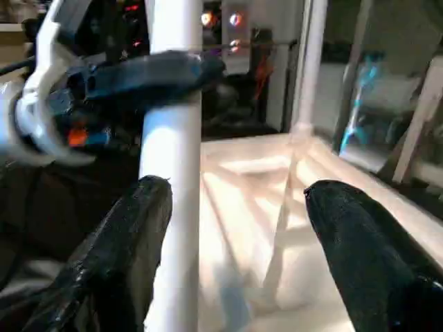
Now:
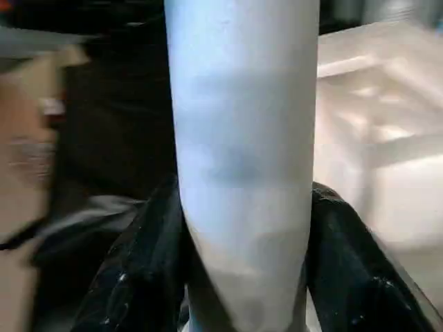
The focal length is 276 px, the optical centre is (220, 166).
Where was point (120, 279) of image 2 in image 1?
on the gripper
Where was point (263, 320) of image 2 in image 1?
out of view
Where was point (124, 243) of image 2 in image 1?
on the gripper
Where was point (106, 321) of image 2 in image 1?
on the gripper
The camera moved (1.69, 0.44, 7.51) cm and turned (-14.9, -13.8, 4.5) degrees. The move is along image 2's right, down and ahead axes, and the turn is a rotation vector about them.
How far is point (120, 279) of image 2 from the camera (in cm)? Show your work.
Match in image 1: it moves with the camera, so can't triangulate
Estimated depth ≈ 5.8 cm
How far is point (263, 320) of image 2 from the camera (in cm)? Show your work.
Match in image 1: out of view, so can't triangulate
Estimated depth ≈ 8.3 cm
